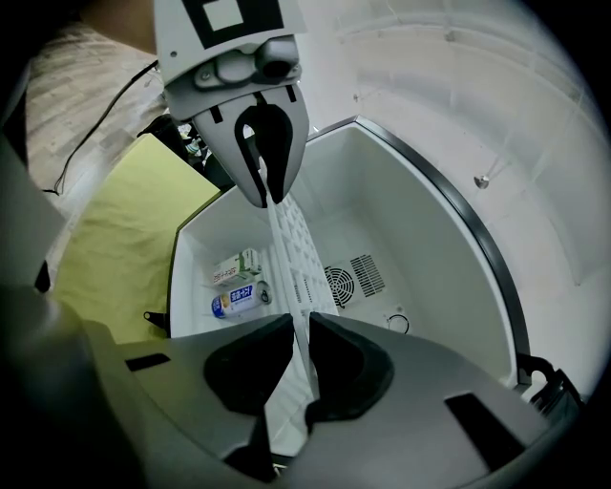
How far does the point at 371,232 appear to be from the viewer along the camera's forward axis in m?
0.325

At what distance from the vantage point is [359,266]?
0.307m

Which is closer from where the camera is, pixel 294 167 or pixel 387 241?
pixel 294 167

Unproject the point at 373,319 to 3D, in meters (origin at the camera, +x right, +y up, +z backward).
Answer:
(0.141, -0.156, -0.255)

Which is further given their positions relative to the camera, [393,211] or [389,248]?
[389,248]

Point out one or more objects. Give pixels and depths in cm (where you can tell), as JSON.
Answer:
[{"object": "shelf", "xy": [292, 249]}, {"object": "round fan grille", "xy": [339, 284], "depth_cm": 30.1}, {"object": "small green-and-white carton", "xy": [237, 267], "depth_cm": 28.8}]

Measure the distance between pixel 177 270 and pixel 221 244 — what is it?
11.7 centimetres

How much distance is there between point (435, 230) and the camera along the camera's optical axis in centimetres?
12.3

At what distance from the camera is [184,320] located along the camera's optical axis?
202 millimetres

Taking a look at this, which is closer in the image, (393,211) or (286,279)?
(286,279)

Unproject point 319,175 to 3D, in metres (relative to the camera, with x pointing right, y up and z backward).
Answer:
(0.029, 0.126, -0.257)

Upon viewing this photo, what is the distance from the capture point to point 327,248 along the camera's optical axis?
0.349m

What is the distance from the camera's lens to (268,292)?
268 millimetres

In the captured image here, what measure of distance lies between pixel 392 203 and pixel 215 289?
0.395 m

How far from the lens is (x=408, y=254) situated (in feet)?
0.685

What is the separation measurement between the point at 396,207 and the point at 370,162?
3.20 inches

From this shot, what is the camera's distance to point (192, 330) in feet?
0.671

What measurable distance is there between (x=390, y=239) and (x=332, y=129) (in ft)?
0.737
